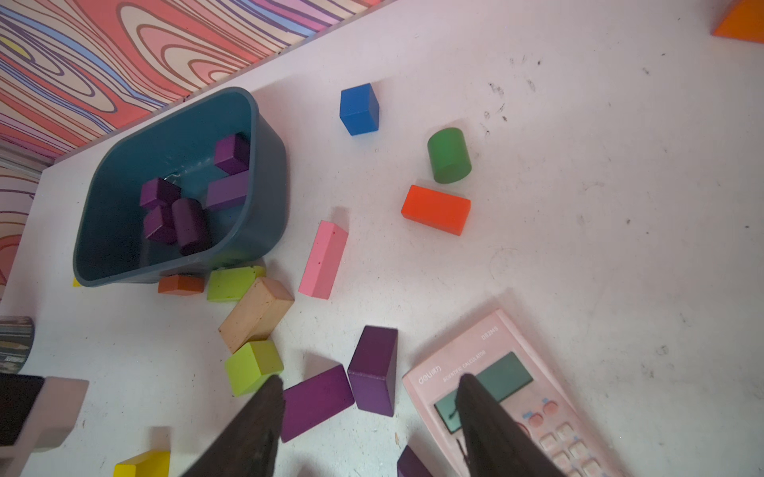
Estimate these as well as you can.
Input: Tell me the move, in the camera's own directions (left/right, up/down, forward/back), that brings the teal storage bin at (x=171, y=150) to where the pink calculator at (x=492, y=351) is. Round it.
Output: 33cm right / 17cm down / 16cm back.
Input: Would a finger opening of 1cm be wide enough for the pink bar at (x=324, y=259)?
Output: No.
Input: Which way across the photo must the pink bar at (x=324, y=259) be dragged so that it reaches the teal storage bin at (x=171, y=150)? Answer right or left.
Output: Left.
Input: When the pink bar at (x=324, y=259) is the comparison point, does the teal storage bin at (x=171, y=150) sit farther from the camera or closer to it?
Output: Farther.
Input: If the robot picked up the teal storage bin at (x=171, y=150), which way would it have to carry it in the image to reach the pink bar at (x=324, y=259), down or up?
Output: Down.
